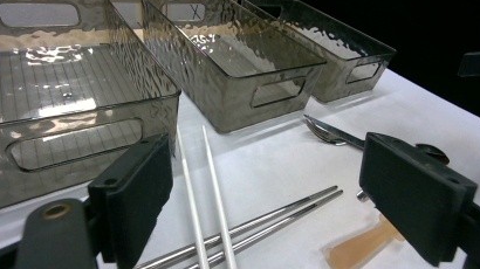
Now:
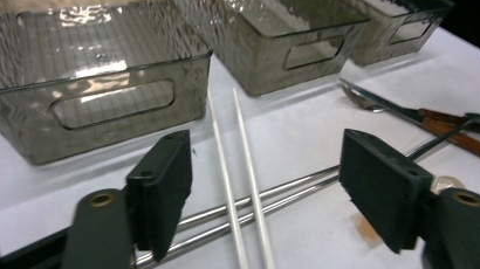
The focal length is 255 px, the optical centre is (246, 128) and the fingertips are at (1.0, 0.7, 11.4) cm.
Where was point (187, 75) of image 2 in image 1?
[157, 114]
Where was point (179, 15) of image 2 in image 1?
[150, 57]
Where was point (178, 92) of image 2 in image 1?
[147, 131]
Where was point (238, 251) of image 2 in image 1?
out of view
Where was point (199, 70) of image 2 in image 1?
[168, 109]
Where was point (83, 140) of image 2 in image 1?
[42, 183]
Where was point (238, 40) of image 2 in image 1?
[207, 80]
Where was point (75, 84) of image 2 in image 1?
[37, 124]
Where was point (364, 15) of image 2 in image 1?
[322, 58]
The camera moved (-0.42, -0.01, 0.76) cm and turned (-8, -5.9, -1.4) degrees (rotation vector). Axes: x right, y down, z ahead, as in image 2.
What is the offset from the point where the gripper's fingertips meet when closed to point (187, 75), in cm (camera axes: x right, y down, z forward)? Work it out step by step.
Match in image 1: (157, 114)
Lens distortion: small
With the camera's turn undone = (157, 114) rotated by (8, 5.9, 1.4) degrees = (185, 77)
Parallax in x = 185 - 187 = -2 px, too small to triangulate
Depth by eye ≈ 20.2 cm
Right of the camera = (x - centre x) · depth / focal length = (187 - 246) · 20.2 / 255 = -4.7 cm
Down from the camera = (y - centre y) · depth / focal length = (75 - 128) · 20.2 / 255 = -4.2 cm
Offset = (right, down, depth) - fingertips = (-4.7, -4.2, 20.2) - (1.0, 0.7, 11.4) = (-5.7, -4.9, 8.8) cm
If I closed now, would that point be between the fingertips? no
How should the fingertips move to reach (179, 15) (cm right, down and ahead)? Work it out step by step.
Match in image 1: (150, 57)
Lens distortion: small
With the camera's turn undone = (150, 57) rotated by (8, 5.9, 1.4) degrees = (177, 18)
Parallax in y = 18 - 15 = 3 px, too small to triangulate
Depth by eye ≈ 23.7 cm
Right of the camera = (x - centre x) · depth / focal length = (179 - 246) · 23.7 / 255 = -6.2 cm
Down from the camera = (y - centre y) · depth / focal length = (15 - 128) · 23.7 / 255 = -10.5 cm
Offset = (right, down, depth) - fingertips = (-6.2, -10.5, 23.7) - (1.0, 0.7, 11.4) = (-7.2, -11.2, 12.3) cm
If I closed now, would that point be between the fingertips? no
